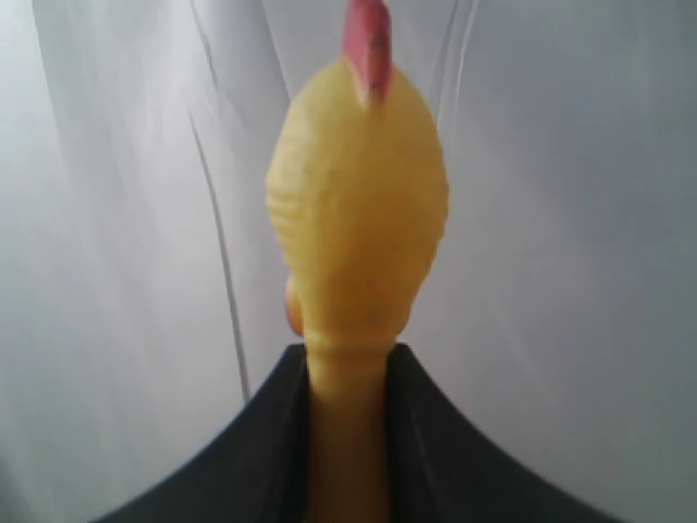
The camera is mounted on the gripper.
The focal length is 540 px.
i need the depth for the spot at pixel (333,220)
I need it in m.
0.10 m
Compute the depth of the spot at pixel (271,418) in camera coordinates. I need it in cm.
8 cm
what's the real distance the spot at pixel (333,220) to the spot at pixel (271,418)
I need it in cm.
3 cm
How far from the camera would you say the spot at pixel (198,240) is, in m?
0.46 m
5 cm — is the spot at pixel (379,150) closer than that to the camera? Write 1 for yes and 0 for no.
0
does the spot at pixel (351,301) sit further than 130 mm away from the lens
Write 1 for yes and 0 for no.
0
